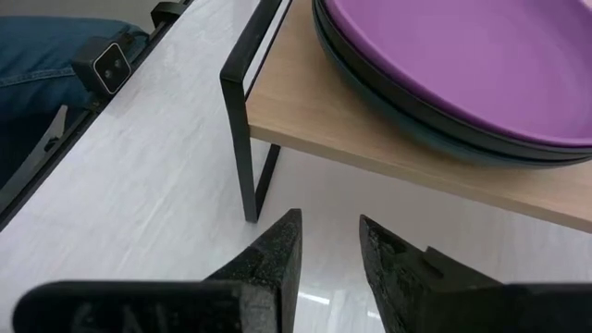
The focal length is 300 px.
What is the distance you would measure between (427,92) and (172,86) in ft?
1.00

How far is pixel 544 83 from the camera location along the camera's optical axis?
0.17 metres

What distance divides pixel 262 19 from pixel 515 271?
12.58 inches

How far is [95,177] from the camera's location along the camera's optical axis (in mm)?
280

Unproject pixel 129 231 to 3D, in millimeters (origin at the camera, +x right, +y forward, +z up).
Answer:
(-146, 260, -55)

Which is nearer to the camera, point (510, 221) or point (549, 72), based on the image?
point (549, 72)

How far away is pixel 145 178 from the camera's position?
0.28m

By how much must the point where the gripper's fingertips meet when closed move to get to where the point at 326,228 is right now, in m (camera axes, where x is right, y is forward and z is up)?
(0.017, 0.176, -0.037)

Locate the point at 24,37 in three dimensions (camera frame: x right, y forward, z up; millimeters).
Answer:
(-513, 561, 248)

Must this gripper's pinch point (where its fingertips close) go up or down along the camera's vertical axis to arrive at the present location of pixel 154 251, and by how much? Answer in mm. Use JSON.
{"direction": "down", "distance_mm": 51}

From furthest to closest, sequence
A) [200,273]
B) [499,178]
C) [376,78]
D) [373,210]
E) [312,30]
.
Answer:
1. [373,210]
2. [200,273]
3. [312,30]
4. [499,178]
5. [376,78]

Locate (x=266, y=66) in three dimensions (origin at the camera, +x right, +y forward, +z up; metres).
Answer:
(-0.018, 0.182, 0.062)

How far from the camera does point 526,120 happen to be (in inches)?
6.24

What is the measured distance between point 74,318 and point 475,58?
8.19 inches

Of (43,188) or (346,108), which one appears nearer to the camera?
(346,108)

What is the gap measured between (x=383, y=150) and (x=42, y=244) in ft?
0.92

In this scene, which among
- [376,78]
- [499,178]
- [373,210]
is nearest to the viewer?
[376,78]

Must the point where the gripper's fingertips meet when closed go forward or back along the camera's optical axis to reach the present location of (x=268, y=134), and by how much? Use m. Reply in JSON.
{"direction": "forward", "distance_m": 0.053}

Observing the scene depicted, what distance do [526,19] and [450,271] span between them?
220 mm

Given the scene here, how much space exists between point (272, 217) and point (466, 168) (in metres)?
0.17

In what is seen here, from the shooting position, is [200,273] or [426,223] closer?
[200,273]

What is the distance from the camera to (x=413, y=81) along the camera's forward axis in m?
0.12

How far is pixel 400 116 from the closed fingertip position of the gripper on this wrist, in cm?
6.3

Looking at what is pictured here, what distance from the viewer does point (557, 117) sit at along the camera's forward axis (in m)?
0.16

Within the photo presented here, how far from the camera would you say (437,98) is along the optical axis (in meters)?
0.12

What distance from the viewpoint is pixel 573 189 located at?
167 mm

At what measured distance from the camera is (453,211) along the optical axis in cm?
31.3
